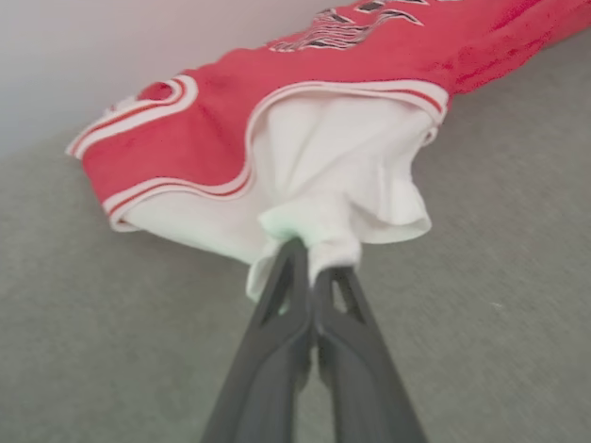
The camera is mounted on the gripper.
distance from camera to the spot at x=38, y=397 (cm)? Just the number.
22
Looking at this photo, is the spot at x=159, y=388 or the spot at x=111, y=55 farther from where the picture was taken?
spot at x=111, y=55
How far does the camera sit from the spot at x=527, y=170 (cm)? Just the number.
23
For my depth test, please say which of the spot at x=61, y=112 and the spot at x=102, y=431 is the farther object.
spot at x=61, y=112
Could you work out the distance between the spot at x=61, y=112 and the spot at x=111, y=55 (cm)? Just the number.
7
Find the distance between the spot at x=159, y=388 and the spot at x=527, y=170. Report lengths in cm. Just the number.
20
How far into the scene is the spot at x=549, y=222, counting from the camera (cm)? Just the number.
21
